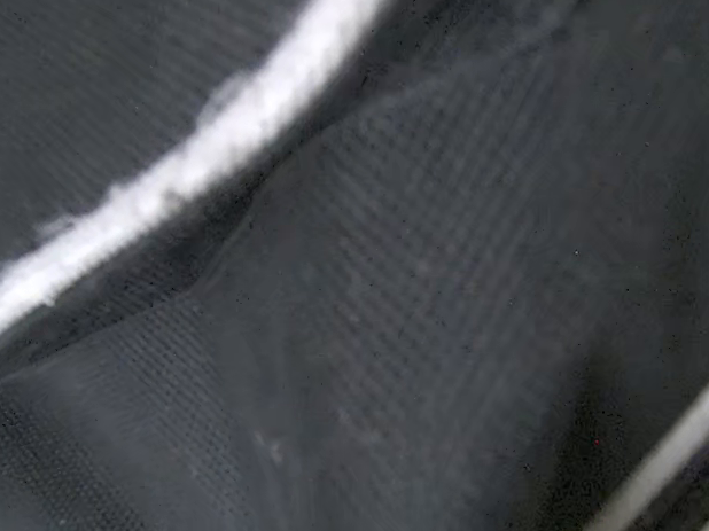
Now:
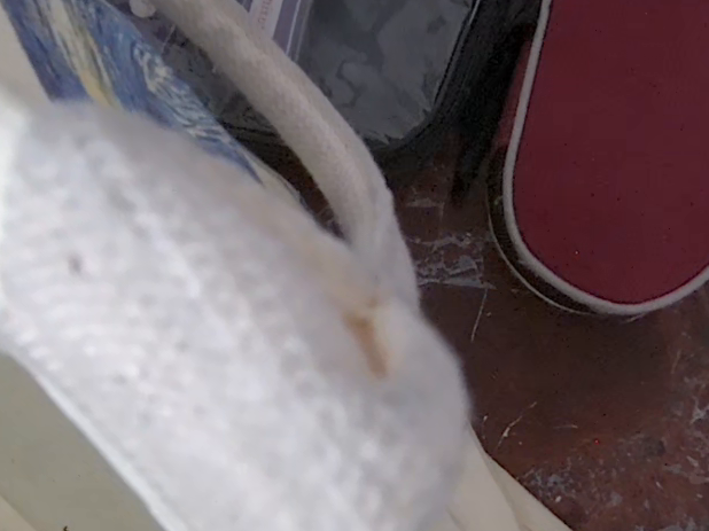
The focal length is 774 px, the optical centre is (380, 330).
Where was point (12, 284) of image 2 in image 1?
moved
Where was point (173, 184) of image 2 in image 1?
moved
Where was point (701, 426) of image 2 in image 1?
out of view
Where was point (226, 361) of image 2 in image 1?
moved
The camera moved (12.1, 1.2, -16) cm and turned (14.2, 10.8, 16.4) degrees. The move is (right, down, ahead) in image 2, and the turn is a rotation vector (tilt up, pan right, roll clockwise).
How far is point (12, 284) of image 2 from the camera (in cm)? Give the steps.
In image 1: it moved, so can't triangulate
Depth ≈ 6.6 cm
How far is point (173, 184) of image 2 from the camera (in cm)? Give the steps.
In image 1: it moved, so can't triangulate
Depth ≈ 6.7 cm
